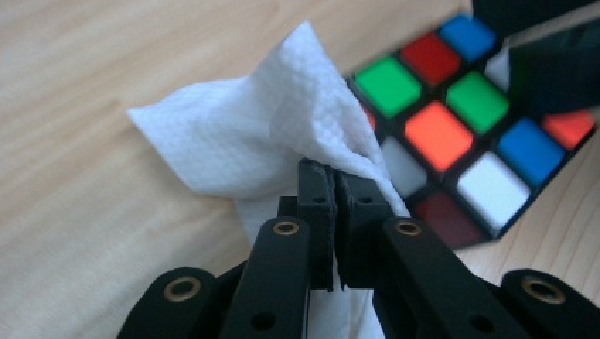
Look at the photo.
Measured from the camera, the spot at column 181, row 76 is 0.143 m away.
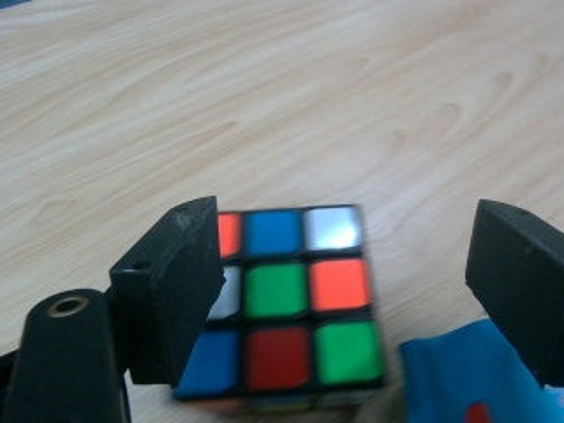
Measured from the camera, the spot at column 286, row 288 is 0.109 m away.
